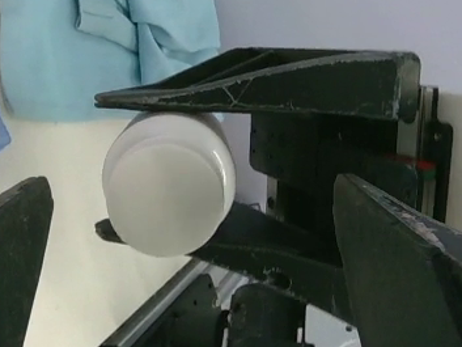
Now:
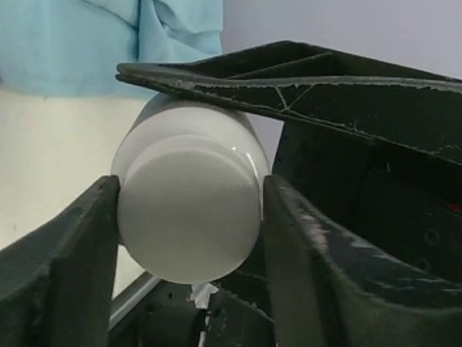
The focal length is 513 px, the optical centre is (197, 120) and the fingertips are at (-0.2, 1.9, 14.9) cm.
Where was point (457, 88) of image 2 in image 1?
[360, 57]
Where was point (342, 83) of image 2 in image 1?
[274, 72]
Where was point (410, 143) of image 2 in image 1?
[335, 109]
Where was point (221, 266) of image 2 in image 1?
[196, 238]
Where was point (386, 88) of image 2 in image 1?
[308, 69]
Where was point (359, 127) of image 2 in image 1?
[294, 105]
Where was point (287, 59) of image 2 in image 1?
[237, 62]
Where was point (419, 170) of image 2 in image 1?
[360, 133]
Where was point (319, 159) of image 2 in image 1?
[283, 142]
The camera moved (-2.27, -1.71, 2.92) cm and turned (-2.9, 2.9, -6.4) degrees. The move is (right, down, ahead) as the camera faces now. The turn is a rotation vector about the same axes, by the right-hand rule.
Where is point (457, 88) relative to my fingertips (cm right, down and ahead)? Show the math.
In image 1: (360, 57)
Lens distortion: small
Corrected for the turn = (360, 57) rotated by (2.9, -2.9, 6.4) degrees = (340, 49)
Shift in x = 340 - 457 = -117 px
Pixels from centre = 340 - 197 = 143 px
Depth = (focal length * move right - pixels from centre * move ahead) / shift = (513 * (-2.27) - 143 * 2.92) / (-117) = (-1164.51 - 417.56) / (-117) = -1582.07 / (-117) = 13.5 cm
Right of the camera = (x - centre x) * depth / focal length = (457 - 197) * 13.5 / 513 = 6.8 cm
Down from the camera = (y - centre y) * depth / focal length = (88 - 120) * 13.5 / 513 = -0.8 cm
Offset = (right, down, depth) - fingertips = (6.8, -0.8, 13.5) - (-0.2, 1.9, 14.9) = (7.0, -2.7, -1.4) cm
Would the fingertips close on that exact spot? no
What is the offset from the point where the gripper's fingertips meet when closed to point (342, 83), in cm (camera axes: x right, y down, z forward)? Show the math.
In image 1: (274, 72)
Lens distortion: small
Corrected for the turn = (274, 72) rotated by (2.9, -2.9, 6.4) degrees = (254, 54)
Shift in x = 254 - 342 = -88 px
Pixels from centre = 254 - 197 = 57 px
Depth = (focal length * move right - pixels from centre * move ahead) / shift = (513 * (-2.27) - 57 * 2.92) / (-88) = (-1164.51 - 166.44) / (-88) = -1330.95 / (-88) = 15.1 cm
Right of the camera = (x - centre x) * depth / focal length = (342 - 197) * 15.1 / 513 = 4.3 cm
Down from the camera = (y - centre y) * depth / focal length = (83 - 120) * 15.1 / 513 = -1.1 cm
Offset = (right, down, depth) - fingertips = (4.3, -1.1, 15.1) - (-0.2, 1.9, 14.9) = (4.5, -3.0, 0.2) cm
Would the fingertips close on that exact spot? no
